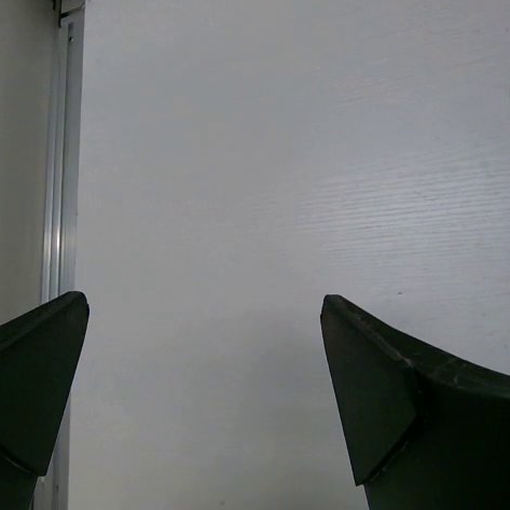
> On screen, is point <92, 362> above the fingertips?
No
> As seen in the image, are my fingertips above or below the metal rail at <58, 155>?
Below
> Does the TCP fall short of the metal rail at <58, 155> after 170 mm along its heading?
Yes
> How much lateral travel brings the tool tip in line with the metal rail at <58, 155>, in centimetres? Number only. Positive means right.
-18.2
